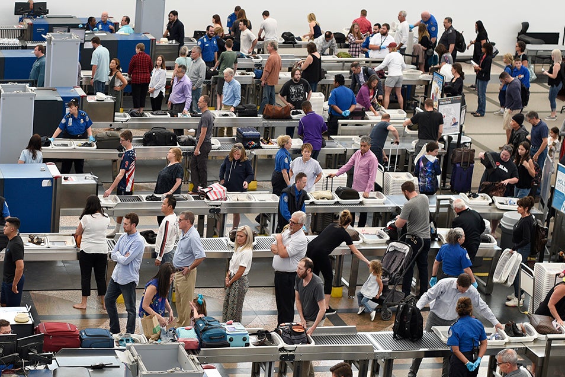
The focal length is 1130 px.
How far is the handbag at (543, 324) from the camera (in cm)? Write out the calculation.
Opposite edges: (528, 315), (561, 332)
Physical size ≈ 38.6 cm
Apparent size = √((561 - 528)² + (332 - 315)²) = 37 px
Distance from the camera = focal length · physical size / apparent size = 1130 · 38.6 / 37 = 1178.9 cm
